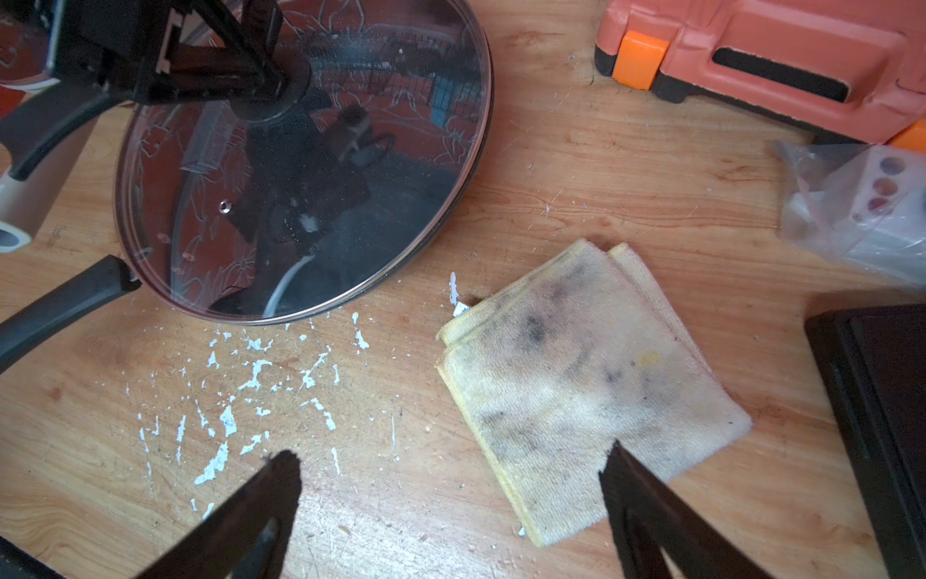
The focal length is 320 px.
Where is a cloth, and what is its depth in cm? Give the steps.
Location: (570, 366)
Edge pixels: (482, 449), (682, 324)
Apparent size = √((682 - 482)² + (449 - 324)²) = 236 px
True size ≈ 16.5 cm
Depth = focal length × true size / apparent size = 320 × 16.5 / 236 = 22.4 cm
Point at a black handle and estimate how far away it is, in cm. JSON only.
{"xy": [107, 280], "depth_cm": 28.2}
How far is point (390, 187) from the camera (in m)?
0.234
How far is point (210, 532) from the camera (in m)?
0.071
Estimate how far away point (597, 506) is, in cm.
21.1
